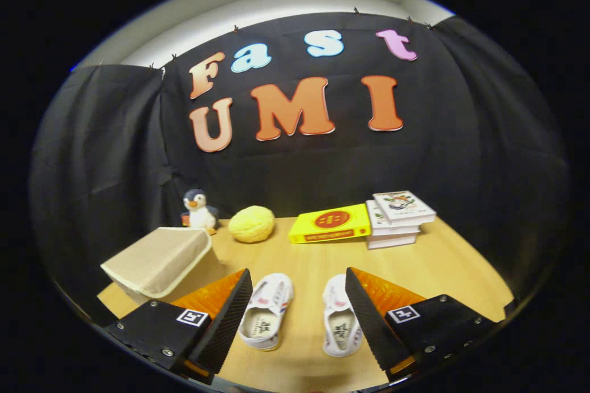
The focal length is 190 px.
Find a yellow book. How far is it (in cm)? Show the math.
Location: (335, 223)
Endpoints: (289, 232), (368, 218)
Apparent span = √((368 - 289)² + (232 - 218)²) = 80 px
Physical span ≈ 27.5 cm
Distance from the camera = focal length × physical span / apparent span = 190 × 27.5 / 80 = 65.3 cm
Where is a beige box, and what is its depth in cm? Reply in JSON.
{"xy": [148, 268], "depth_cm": 24.1}
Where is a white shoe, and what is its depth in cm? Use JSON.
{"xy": [272, 309], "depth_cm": 27.2}
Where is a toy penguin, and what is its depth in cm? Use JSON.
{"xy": [203, 214], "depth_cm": 72.7}
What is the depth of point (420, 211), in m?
0.512
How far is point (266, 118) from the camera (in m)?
0.802
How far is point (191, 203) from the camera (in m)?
0.686
